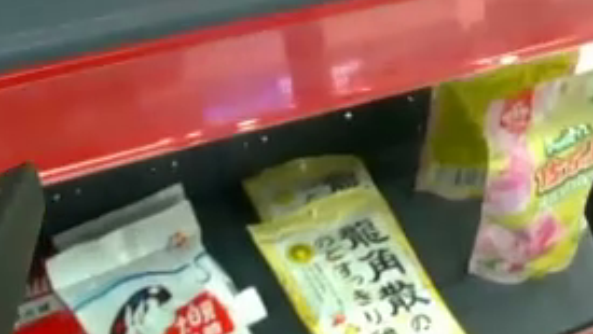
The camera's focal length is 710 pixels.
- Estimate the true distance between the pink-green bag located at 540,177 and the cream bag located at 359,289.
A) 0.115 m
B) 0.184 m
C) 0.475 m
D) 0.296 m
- B
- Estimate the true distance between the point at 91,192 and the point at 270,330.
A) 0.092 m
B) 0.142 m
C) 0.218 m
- C
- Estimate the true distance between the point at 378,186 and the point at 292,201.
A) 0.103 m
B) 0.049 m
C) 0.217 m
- A
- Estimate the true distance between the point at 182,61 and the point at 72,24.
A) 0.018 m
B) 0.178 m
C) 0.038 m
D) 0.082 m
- C
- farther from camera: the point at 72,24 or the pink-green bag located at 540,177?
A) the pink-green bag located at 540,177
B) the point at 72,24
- A
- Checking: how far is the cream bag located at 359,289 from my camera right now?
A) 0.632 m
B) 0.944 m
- A
